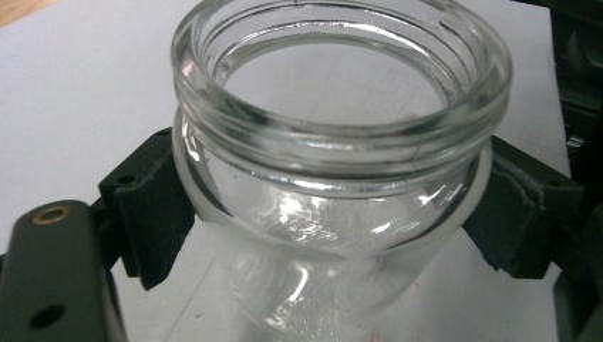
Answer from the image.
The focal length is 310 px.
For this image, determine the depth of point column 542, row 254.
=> 7.4 centimetres
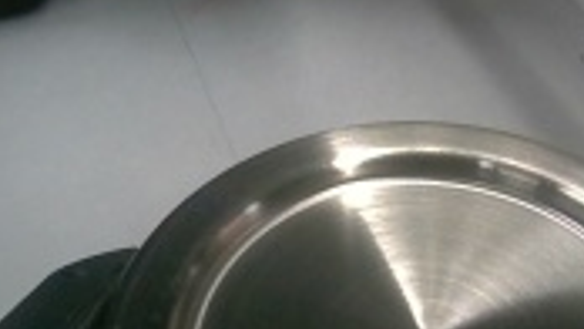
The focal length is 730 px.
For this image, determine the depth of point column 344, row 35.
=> 17.8 centimetres
